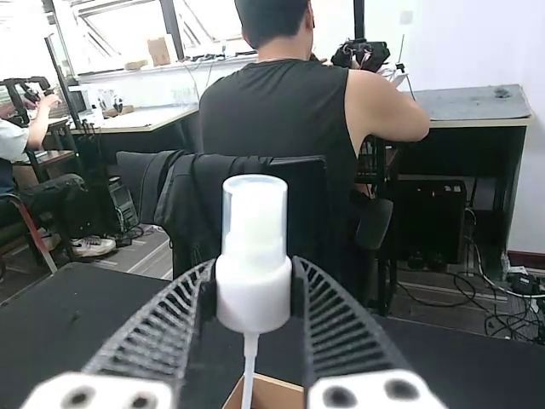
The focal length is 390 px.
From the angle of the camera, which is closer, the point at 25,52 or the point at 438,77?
the point at 438,77

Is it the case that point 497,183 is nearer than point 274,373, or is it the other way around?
point 274,373

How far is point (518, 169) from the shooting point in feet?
4.145

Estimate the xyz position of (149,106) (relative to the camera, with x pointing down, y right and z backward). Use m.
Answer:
(-0.493, -0.623, -2.047)

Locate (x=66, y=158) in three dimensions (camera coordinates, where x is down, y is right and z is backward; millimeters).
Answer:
(-190, -943, -1826)

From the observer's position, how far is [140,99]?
6.744 ft

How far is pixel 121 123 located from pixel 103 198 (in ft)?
1.318

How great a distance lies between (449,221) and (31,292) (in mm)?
1274

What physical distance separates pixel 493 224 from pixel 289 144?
1.113 metres

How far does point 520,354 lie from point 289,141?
17.84 inches

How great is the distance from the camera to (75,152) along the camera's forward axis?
184.3cm

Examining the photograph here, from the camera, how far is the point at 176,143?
1790mm

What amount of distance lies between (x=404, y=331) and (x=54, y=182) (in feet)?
5.861

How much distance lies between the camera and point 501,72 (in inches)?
49.99

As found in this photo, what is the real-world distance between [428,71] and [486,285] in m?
0.750

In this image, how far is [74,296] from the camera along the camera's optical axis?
2.117ft

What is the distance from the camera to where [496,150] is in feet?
4.373

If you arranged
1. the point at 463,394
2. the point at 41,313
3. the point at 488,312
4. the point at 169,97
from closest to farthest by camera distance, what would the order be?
the point at 463,394 → the point at 41,313 → the point at 488,312 → the point at 169,97

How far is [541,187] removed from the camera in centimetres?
125.6

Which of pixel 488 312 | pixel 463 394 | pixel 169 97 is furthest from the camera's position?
pixel 169 97

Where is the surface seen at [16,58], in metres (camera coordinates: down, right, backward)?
(-0.772, -1.374, -2.116)

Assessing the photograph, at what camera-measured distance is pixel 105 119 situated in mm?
1914

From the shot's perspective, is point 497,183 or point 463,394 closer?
point 463,394
